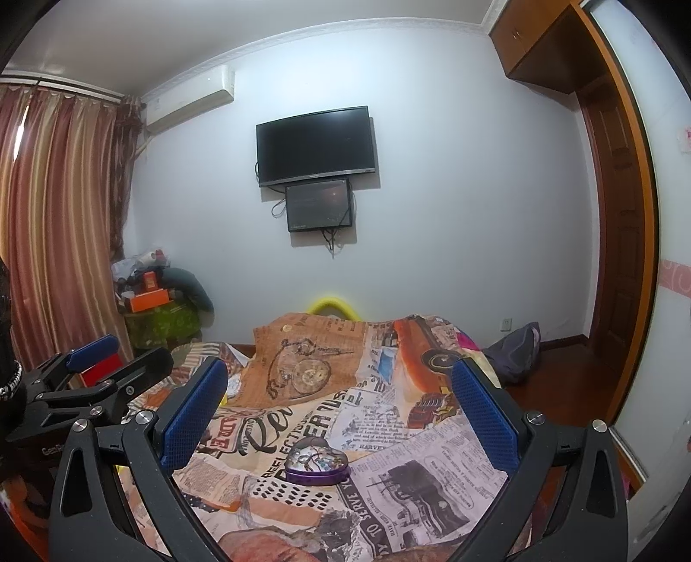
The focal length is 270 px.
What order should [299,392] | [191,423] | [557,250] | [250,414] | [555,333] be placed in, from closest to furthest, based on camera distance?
[191,423] < [250,414] < [299,392] < [557,250] < [555,333]

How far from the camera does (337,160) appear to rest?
1448 millimetres

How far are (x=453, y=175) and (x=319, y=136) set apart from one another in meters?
0.84

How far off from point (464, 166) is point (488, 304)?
900 millimetres

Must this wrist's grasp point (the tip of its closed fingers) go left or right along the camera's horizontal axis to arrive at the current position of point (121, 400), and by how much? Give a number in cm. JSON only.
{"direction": "left", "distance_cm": 10.9}

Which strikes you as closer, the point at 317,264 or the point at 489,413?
the point at 489,413

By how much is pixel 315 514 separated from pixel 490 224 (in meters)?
1.70

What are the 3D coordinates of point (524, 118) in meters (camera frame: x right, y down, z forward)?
(1.303, -1.154, 1.224)

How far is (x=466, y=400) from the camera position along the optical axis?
10.2 centimetres

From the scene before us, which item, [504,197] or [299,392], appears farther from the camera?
[504,197]

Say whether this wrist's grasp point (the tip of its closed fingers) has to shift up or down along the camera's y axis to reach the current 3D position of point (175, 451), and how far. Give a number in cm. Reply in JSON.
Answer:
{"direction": "down", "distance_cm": 2.0}

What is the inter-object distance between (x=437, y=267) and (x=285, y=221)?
3.264ft

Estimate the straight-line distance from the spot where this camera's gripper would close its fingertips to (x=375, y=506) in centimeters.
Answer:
31.4

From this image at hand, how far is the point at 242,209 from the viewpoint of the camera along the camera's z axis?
1.67m

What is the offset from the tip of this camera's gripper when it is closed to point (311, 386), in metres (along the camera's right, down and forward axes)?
(-0.077, 0.268, 0.634)

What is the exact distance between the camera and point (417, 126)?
1.39 metres

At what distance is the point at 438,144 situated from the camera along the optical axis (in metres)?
1.40

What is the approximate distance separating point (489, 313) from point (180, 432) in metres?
1.86

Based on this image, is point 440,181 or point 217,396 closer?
point 217,396

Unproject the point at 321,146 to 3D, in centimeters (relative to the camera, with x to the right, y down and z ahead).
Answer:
(-9.1, -82.8, 144.2)

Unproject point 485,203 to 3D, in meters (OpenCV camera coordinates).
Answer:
(0.928, -0.513, 1.429)

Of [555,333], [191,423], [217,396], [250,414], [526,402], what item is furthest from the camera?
[555,333]

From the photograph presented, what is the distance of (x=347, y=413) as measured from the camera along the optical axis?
0.52 m

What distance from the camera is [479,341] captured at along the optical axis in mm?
1633

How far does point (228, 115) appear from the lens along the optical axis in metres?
1.54

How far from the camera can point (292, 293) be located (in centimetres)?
174.7

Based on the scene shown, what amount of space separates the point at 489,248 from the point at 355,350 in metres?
1.20
